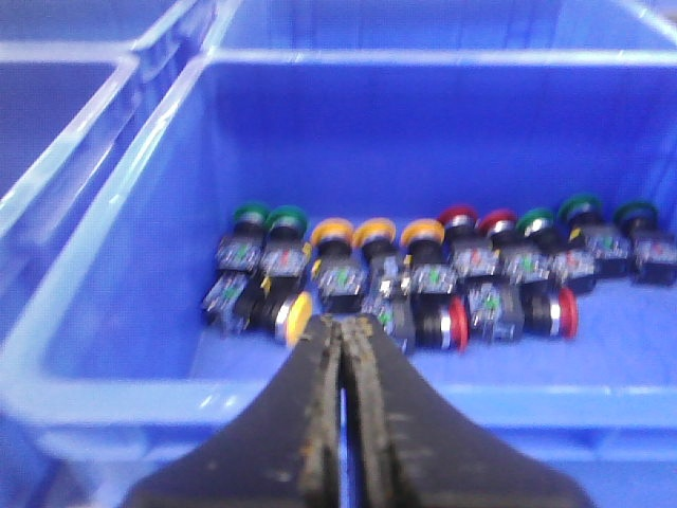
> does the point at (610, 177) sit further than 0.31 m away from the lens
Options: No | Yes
Yes
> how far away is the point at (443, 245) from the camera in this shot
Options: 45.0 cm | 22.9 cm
45.0 cm
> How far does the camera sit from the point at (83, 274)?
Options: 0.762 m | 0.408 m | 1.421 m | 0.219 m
0.219 m
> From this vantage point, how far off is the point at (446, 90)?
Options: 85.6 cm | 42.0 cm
42.0 cm
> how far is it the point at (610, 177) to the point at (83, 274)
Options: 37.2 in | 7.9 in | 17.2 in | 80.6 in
17.2 in
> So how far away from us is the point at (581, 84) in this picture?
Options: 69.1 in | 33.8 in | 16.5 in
16.5 in
